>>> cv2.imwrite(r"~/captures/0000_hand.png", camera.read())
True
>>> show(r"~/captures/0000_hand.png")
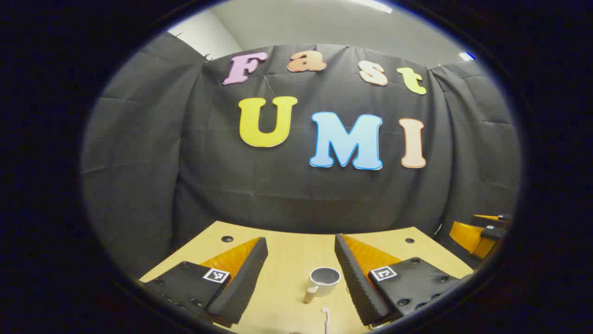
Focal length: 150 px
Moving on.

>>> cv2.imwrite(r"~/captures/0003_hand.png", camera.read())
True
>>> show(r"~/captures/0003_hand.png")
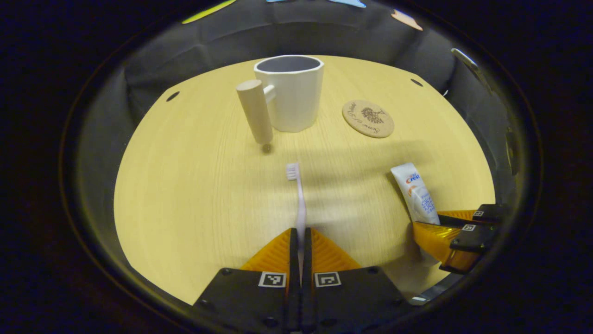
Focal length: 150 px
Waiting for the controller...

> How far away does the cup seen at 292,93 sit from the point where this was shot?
Around 14.7 centimeters.
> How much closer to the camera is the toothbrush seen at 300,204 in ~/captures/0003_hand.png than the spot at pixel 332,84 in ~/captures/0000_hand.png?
67.7 centimeters.
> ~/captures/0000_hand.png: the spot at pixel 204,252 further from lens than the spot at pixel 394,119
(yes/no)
No.
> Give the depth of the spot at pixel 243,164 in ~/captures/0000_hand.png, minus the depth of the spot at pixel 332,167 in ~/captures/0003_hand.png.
67.1 centimeters.
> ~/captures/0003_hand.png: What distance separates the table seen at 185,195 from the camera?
Around 17.6 centimeters.
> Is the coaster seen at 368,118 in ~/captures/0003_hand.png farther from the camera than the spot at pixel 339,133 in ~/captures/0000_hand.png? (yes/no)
No.
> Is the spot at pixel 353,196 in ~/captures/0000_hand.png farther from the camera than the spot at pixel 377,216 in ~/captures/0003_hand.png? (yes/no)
Yes.
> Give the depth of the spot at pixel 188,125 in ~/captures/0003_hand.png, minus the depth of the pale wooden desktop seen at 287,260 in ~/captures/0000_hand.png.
-19.7 centimeters.
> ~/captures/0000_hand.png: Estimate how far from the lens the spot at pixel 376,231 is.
Around 77.1 centimeters.
